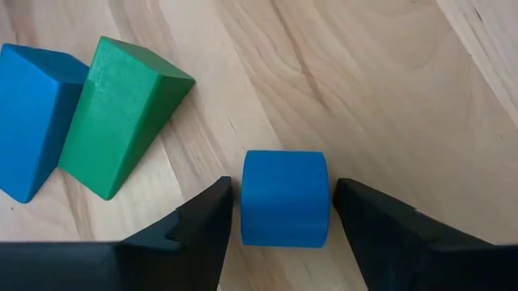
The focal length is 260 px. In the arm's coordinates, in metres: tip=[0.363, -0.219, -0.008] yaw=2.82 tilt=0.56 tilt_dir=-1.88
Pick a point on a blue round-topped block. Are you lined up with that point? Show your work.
Blue round-topped block: at (285, 198)
Where the gripper would land: (285, 194)
Error right in the image ~ -0.003 m
Error up in the image ~ -0.002 m
Image right, in the arm's axes = (cos(yaw), sin(yaw)) = (cos(2.82), sin(2.82)) = (-0.949, 0.316)
Image up, in the arm's axes = (-sin(yaw), cos(yaw)) = (-0.316, -0.949)
Move = error right * image right + error up * image up = -0.003 * (-0.949, 0.316) + (-0.002) * (-0.316, -0.949) = (0.003, 0.001) m
Goal = tip + move = (0.363, -0.219) + (0.003, 0.001) = (0.366, -0.218) m
Length of the move = sqrt(0.003**2 + 0.001**2) = 0.003 m
Lined up (within 0.02 m)? 0.003 < 0.02, so yes
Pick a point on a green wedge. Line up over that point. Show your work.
Green wedge: at (121, 114)
Where the gripper would land: (285, 194)
Error right in the image ~ -0.061 m
Error up in the image ~ 0.028 m
Image right, in the arm's axes = (cos(yaw), sin(yaw)) = (cos(2.82), sin(2.82)) = (-0.949, 0.316)
Image up, in the arm's axes = (-sin(yaw), cos(yaw)) = (-0.316, -0.949)
Move = error right * image right + error up * image up = -0.061 * (-0.949, 0.316) + 0.028 * (-0.316, -0.949) = (0.049, -0.046) m
Goal = tip + move = (0.363, -0.219) + (0.049, -0.046) = (0.412, -0.265) m
Length of the move = sqrt(0.049**2 + (-0.046)**2) = 0.067 m
Lined up to begin with (within 0.02 m)? 0.067 >= 0.02, so no
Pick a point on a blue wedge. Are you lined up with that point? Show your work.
Blue wedge: at (36, 117)
Where the gripper would land: (285, 194)
Error right in the image ~ -0.093 m
Error up in the image ~ 0.027 m
Image right, in the arm's axes = (cos(yaw), sin(yaw)) = (cos(2.82), sin(2.82)) = (-0.949, 0.316)
Image up, in the arm's axes = (-sin(yaw), cos(yaw)) = (-0.316, -0.949)
Move = error right * image right + error up * image up = -0.093 * (-0.949, 0.316) + 0.027 * (-0.316, -0.949) = (0.080, -0.055) m
Goal = tip + move = (0.363, -0.219) + (0.080, -0.055) = (0.443, -0.274) m
Length of the move = sqrt(0.080**2 + (-0.055)**2) = 0.097 m
Lined up (within 0.02 m)? 0.097 >= 0.02, so no
